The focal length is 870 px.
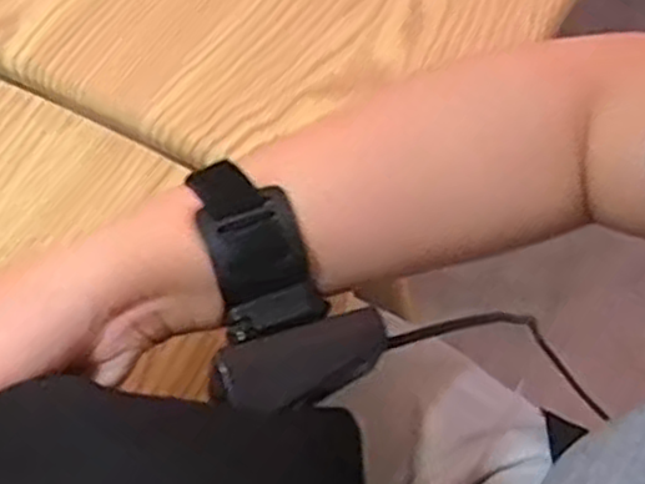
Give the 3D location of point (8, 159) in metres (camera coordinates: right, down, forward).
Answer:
(-0.168, -0.044, 0.471)

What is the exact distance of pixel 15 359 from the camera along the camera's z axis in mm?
305

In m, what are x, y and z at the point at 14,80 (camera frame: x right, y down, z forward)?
(-0.177, -0.093, 0.504)

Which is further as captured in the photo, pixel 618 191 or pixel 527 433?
pixel 527 433

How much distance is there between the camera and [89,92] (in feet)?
1.60

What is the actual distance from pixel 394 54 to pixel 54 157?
19.3 cm

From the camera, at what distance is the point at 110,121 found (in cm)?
48.3

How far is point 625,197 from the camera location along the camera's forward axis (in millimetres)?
351

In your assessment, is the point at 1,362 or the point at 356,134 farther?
the point at 356,134

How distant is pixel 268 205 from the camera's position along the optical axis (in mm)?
327

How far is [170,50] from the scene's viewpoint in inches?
19.58

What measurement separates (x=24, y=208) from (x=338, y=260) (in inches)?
7.75

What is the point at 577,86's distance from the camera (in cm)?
35.0

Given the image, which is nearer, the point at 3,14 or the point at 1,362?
the point at 1,362

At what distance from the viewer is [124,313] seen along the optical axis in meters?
0.33

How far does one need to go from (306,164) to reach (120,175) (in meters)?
0.16

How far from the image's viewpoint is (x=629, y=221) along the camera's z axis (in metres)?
0.35

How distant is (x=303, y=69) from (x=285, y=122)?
1.72 inches

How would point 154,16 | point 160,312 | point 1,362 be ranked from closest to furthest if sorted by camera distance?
point 1,362 < point 160,312 < point 154,16

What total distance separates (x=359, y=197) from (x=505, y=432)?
11.84 inches

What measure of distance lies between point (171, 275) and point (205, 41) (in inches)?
8.54

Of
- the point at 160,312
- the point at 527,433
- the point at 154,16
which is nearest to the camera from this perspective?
the point at 160,312

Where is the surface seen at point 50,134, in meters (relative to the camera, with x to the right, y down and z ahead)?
(-0.148, -0.059, 0.480)
